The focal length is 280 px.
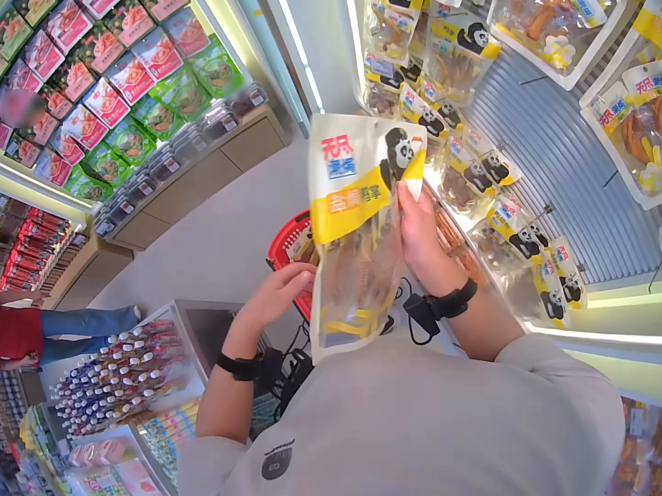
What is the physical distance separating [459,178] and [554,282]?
420mm

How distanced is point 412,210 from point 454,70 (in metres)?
0.508

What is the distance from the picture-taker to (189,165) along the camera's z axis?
1.408 metres

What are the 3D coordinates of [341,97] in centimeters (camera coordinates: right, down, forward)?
(4.7, -70.8, 118.2)

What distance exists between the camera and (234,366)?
37.4 cm

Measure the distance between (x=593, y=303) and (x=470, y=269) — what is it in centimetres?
46.8

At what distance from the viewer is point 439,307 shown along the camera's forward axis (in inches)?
14.99

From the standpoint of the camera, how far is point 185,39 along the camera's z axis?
2.975 feet

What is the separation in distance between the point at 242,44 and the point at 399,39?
3.768 feet

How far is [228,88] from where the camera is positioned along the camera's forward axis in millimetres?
1264

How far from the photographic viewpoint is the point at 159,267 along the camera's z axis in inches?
77.65

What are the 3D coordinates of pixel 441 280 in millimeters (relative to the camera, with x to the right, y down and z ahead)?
(151, 44, 365)

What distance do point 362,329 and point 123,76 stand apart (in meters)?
1.443

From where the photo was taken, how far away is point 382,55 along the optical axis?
2.403 ft

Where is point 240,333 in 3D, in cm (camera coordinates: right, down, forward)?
(-13.5, 12.7, 39.0)

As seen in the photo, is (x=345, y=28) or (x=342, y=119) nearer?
(x=342, y=119)

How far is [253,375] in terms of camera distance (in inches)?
15.53

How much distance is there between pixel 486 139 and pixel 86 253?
2489 mm

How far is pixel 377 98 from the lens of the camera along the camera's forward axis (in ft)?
3.098
